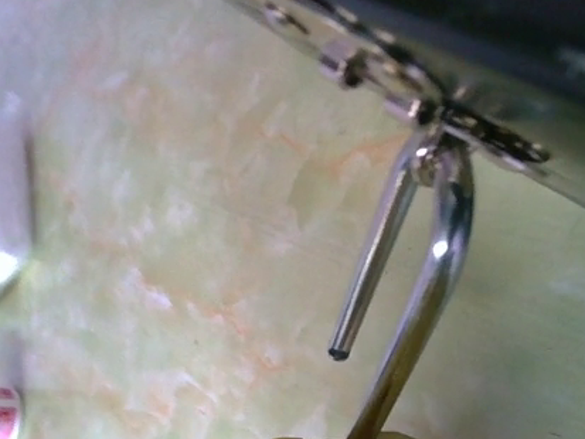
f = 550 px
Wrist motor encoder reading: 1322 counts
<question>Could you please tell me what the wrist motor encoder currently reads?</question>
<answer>It reads 1322 counts.</answer>
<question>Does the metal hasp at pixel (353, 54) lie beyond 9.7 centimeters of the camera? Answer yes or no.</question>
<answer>No.</answer>
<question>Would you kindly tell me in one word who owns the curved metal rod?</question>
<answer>Unknown</answer>
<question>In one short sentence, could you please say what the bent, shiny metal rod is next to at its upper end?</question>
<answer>The upper end of the bent metal rod is next to the metal fittings along the edge of a dark object.</answer>
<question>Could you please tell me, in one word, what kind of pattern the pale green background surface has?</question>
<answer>Marbled</answer>
